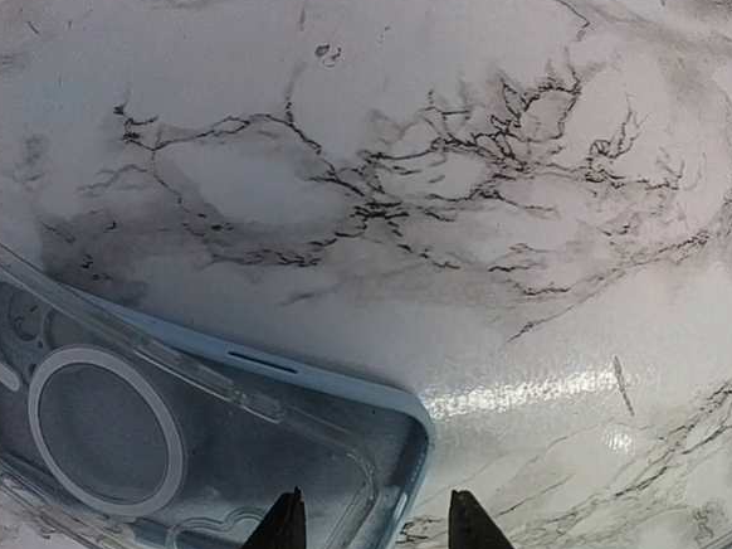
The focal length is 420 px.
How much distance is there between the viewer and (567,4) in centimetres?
11.8

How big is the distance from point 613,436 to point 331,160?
0.461ft

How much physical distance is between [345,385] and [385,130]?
7.4 centimetres

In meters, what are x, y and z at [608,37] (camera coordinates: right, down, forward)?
(0.087, -0.087, 0.121)

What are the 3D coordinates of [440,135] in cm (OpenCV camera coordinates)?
(2.2, -4.0, 11.8)

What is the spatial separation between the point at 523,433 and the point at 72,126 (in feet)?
0.582

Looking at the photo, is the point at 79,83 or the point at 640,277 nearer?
the point at 79,83

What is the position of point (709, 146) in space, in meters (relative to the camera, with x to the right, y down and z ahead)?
(0.141, -0.054, 0.130)

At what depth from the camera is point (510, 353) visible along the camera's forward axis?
12.6 centimetres

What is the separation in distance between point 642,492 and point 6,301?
25.8 cm

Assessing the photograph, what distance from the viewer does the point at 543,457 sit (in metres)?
0.132

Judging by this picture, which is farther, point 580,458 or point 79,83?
point 580,458

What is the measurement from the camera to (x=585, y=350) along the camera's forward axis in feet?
0.426

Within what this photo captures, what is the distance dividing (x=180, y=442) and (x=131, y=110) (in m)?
0.101

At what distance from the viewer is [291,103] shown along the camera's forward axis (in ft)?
0.370

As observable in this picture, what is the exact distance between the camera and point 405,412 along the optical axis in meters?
0.123

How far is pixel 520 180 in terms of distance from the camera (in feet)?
0.400

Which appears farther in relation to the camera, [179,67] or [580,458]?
[580,458]

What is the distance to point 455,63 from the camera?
0.117m

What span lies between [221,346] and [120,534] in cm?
8.8

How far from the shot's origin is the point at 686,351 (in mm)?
136
